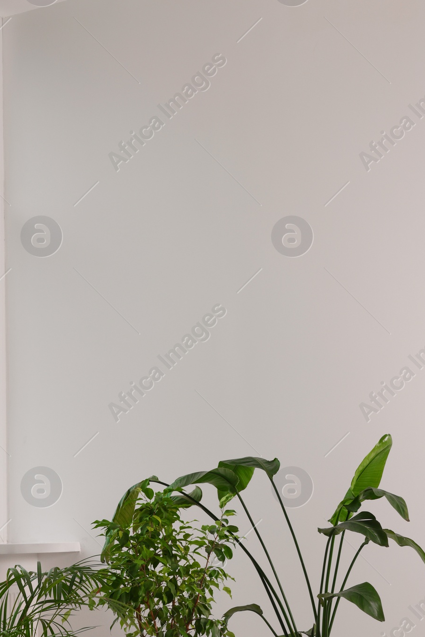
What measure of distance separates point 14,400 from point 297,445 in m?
1.40

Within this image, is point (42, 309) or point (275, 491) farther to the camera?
point (42, 309)

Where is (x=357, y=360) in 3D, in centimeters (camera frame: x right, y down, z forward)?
(60, 17, 426)

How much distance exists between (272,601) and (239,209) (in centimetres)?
174

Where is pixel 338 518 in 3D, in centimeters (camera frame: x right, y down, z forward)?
(45, 72, 368)

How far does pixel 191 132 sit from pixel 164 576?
231 cm

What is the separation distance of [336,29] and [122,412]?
1912mm

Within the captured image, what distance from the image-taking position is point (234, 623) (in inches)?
167

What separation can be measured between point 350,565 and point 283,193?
5.37ft

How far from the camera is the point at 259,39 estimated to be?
4.61 meters

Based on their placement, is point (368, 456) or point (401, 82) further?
point (401, 82)

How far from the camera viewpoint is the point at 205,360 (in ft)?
14.7

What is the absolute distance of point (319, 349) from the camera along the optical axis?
432cm

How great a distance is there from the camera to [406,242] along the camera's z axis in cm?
428

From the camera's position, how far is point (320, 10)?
4.54 m

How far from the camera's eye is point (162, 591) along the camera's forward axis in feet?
9.80

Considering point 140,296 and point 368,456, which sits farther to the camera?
point 140,296

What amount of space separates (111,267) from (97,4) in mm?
1289

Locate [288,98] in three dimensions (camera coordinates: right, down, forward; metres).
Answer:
(0.33, -0.96, 4.54)

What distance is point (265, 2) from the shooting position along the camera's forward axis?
4626 millimetres

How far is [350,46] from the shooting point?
447 centimetres
